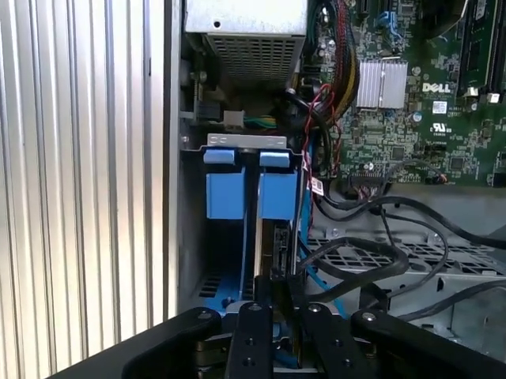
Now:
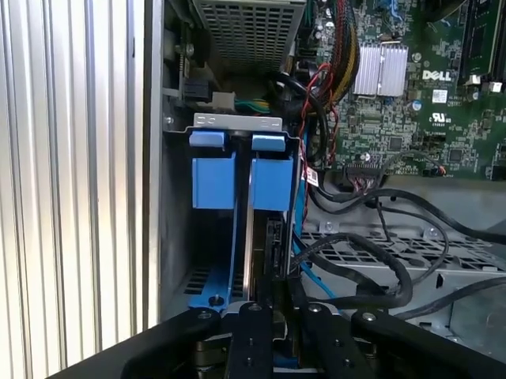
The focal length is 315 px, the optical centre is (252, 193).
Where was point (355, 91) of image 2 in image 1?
[358, 104]
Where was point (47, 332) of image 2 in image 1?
[71, 334]
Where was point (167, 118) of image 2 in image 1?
[183, 137]
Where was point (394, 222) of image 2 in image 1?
[398, 228]
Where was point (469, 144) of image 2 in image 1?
[470, 153]
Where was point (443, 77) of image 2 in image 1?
[443, 89]
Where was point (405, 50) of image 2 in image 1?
[405, 65]
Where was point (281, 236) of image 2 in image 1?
[287, 242]
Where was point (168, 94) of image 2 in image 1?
[184, 116]
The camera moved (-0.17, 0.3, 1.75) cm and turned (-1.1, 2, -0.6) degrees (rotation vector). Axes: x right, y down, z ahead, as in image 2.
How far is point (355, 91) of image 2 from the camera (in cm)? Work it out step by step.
Same point in image 1: (358, 104)
Lens distortion: small
With the camera's turn undone = (358, 104) rotated by (1.1, -2, 0.6) degrees = (347, 100)
Shift in y = 100 - 91 = 9 px, too small to triangulate
Estimated depth ≈ 28.0 cm
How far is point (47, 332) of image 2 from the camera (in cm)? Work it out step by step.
Same point in image 1: (71, 334)
Lens distortion: small
With the camera's turn undone = (71, 334) rotated by (1.1, -2, 0.6) degrees = (56, 328)
Shift in x = 56 - 47 = 9 px, too small to triangulate
Estimated depth ≈ 33.6 cm
